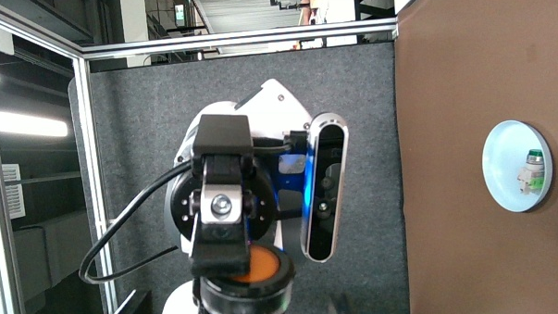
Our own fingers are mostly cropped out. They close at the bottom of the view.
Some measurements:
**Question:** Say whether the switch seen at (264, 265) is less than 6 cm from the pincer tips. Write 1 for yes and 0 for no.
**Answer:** 1

